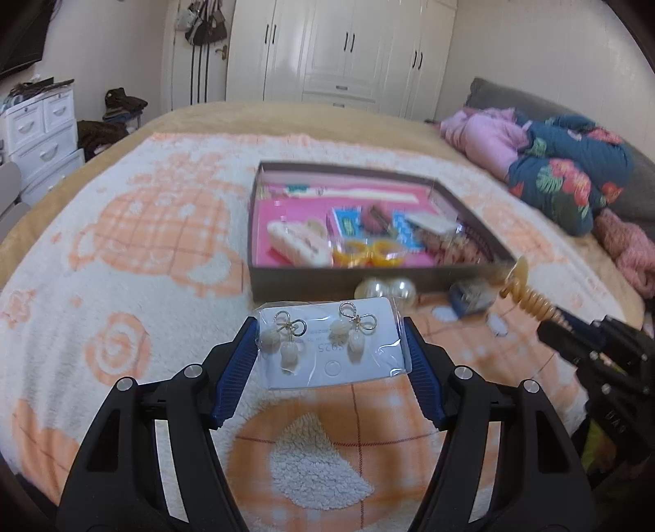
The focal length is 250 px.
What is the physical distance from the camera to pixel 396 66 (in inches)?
80.64

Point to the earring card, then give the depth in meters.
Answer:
[330, 342], 0.107 meters

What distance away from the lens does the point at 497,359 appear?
17.4 cm

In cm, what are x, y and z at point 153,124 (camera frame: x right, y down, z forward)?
(-68.9, -54.1, 71.2)

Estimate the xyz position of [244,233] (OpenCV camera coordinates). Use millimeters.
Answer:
(-90, -30, 264)

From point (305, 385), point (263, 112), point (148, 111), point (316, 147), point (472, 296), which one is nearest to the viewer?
point (305, 385)

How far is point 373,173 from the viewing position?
382 mm

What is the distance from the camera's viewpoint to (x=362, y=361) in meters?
0.104

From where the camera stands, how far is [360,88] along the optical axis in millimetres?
2203

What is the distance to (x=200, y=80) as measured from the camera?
7.107 feet

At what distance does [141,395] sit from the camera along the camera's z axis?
0.193 ft

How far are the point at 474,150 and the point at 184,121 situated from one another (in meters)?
1.119

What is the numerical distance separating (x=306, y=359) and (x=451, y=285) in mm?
183

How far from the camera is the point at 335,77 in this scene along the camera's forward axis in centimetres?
210.1

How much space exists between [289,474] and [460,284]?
0.707 feet

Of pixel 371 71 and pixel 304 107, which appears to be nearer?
pixel 304 107

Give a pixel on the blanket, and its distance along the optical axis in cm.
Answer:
(123, 287), 17.3 cm

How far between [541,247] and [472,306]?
0.338m

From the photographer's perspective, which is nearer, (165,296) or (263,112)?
(165,296)
